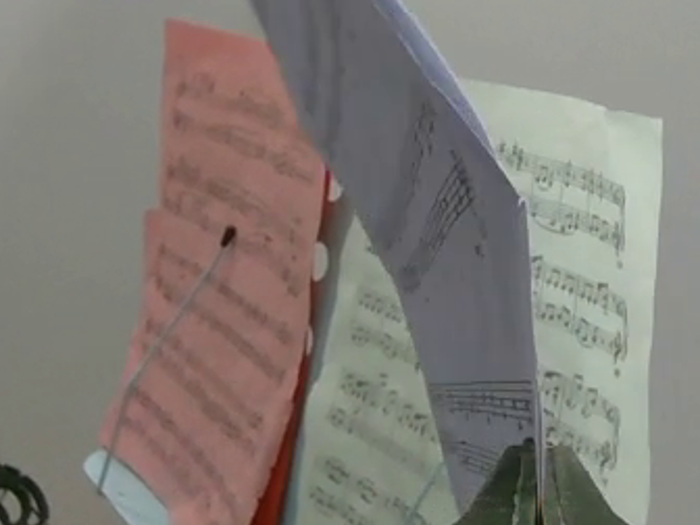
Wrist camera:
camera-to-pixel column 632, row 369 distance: 305 mm
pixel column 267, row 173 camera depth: 533 mm
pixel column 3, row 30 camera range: 914 mm
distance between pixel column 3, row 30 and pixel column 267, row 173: 494 mm
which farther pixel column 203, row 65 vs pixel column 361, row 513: Pixel column 203, row 65
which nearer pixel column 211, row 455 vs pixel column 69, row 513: Pixel column 211, row 455
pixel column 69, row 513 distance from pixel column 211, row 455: 622 mm
